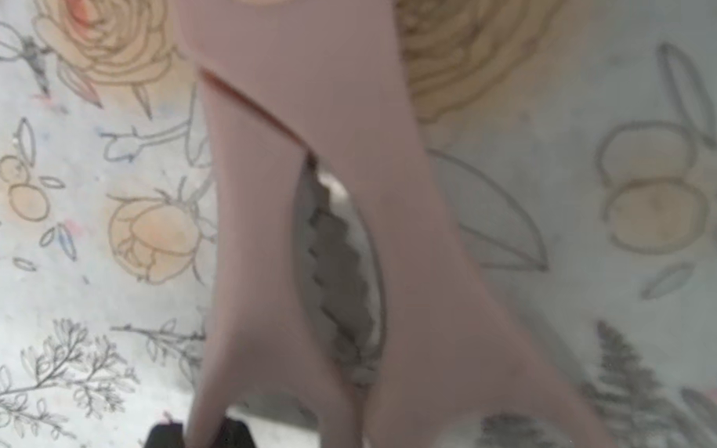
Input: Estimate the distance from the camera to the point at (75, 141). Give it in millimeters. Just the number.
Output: 82
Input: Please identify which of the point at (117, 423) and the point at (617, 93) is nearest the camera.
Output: point at (617, 93)
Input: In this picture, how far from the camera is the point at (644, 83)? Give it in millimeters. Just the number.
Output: 74
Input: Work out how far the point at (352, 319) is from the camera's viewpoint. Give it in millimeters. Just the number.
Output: 94
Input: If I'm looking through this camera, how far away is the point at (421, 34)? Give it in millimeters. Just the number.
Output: 72
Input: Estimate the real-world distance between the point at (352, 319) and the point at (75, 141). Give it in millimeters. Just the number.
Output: 55
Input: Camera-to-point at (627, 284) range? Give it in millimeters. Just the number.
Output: 87
